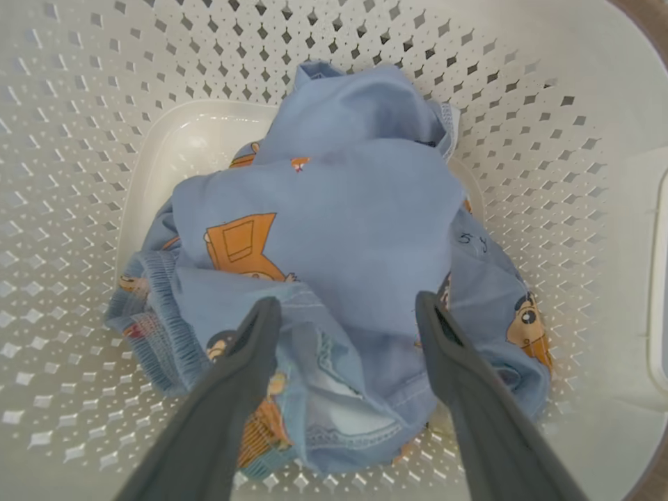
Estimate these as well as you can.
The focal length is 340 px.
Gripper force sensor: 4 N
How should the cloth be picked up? Pinch a raised fold and lift gently
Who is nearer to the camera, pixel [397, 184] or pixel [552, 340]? Looking at pixel [397, 184] and pixel [552, 340], what sits nearer the lens is pixel [397, 184].
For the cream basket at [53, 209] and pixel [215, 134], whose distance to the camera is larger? Seen from the camera, of the cream basket at [53, 209] and pixel [215, 134] the further one is pixel [215, 134].
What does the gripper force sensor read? The gripper force sensor reads 4 N.
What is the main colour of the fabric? Light blue
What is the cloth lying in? A plastic basket with holes
